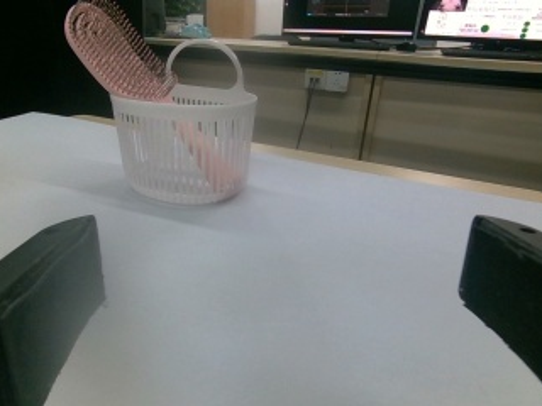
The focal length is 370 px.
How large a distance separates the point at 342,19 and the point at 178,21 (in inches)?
36.10

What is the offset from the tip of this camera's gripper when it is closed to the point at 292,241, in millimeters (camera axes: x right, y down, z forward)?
(15, 24, 183)

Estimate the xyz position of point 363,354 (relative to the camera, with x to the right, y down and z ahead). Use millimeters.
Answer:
(49, 81, 199)

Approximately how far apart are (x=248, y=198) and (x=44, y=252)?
292mm

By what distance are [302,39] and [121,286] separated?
172.6cm

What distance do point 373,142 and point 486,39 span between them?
23.22 inches

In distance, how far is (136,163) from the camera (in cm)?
33.1

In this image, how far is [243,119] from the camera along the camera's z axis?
322 millimetres

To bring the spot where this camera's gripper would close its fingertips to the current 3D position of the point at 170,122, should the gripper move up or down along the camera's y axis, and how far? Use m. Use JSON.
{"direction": "up", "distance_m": 0.072}

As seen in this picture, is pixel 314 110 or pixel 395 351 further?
pixel 314 110

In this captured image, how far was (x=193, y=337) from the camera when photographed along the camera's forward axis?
0.201 meters

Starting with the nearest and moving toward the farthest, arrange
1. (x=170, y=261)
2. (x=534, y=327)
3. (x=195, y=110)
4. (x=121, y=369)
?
(x=534, y=327), (x=121, y=369), (x=170, y=261), (x=195, y=110)

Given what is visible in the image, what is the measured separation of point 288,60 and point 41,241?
1.531 m

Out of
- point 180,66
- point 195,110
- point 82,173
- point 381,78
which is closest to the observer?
point 195,110

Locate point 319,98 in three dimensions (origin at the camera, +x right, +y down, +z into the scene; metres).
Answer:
(0.193, -0.423, 1.509)

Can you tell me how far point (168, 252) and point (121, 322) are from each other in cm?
7.2

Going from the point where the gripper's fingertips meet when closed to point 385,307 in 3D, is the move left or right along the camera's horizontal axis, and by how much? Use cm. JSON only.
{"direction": "right", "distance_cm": 6.9}

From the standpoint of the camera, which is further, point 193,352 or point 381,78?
point 381,78

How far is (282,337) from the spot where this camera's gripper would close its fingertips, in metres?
0.116

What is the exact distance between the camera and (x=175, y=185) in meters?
0.323

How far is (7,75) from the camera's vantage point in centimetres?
99.7

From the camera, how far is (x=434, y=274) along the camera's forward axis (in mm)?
267

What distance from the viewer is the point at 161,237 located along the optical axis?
289 mm

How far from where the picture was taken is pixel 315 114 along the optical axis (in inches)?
60.67

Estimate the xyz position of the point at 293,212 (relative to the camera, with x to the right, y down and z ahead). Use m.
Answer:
(0.020, 0.009, 0.340)

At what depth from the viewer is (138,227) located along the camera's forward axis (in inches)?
11.84

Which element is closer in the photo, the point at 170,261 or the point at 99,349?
the point at 99,349
